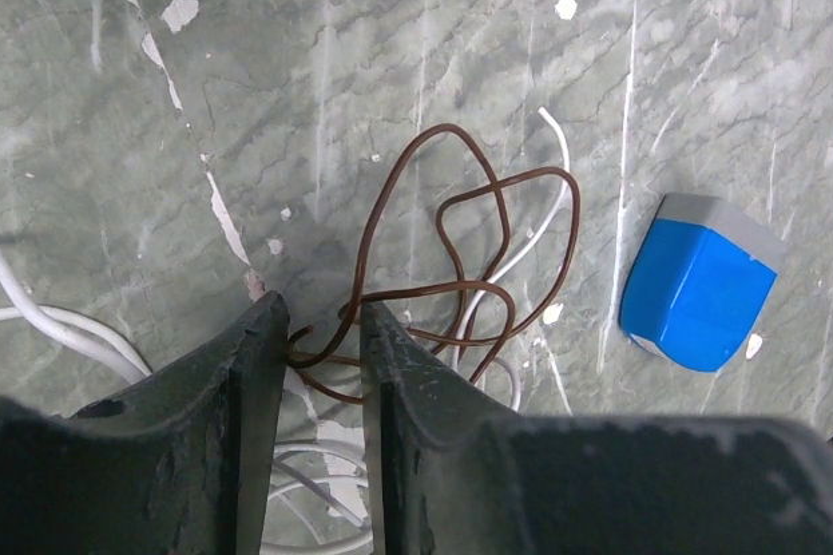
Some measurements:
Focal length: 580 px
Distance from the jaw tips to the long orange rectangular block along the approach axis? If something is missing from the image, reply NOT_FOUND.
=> NOT_FOUND
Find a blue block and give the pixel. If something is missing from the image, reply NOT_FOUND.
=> (699, 281)
